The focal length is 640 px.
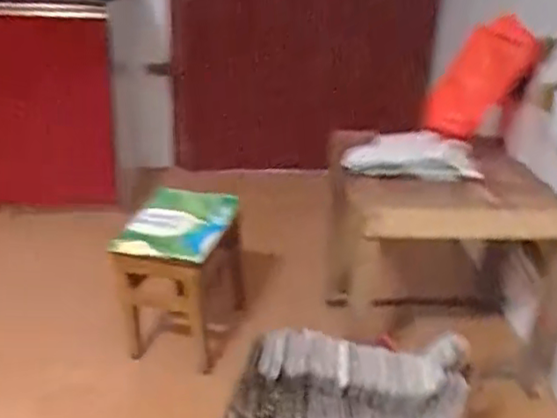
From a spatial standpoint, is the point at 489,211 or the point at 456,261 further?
the point at 456,261

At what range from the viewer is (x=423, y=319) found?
6.219ft

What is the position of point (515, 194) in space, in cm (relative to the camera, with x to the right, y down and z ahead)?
(51.3, -3.0, 138.0)

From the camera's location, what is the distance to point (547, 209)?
1358 mm

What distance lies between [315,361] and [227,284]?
0.49 meters

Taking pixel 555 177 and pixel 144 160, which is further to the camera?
pixel 144 160

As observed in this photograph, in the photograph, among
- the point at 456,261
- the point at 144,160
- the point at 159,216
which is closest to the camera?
the point at 159,216

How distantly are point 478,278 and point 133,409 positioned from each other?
0.99m

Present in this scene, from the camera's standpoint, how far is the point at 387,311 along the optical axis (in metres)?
1.89

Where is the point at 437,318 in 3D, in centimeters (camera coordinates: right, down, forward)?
(46.9, 32.2, 188.2)

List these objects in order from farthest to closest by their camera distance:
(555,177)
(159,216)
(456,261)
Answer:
(456,261), (159,216), (555,177)

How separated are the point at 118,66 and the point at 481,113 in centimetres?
120.6

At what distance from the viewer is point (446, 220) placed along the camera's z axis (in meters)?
1.45

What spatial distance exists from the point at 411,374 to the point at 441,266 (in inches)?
22.26

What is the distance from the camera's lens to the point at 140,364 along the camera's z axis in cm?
164.4

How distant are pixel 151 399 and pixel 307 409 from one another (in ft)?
1.41

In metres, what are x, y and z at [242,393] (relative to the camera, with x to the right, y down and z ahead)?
(-0.070, 0.361, 1.249)

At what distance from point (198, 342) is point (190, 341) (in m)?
0.03

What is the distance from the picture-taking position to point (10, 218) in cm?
173.9

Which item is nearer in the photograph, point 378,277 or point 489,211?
point 489,211

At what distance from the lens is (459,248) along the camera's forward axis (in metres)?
1.75

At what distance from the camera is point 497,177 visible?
138.7cm

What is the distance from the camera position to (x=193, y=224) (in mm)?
1619
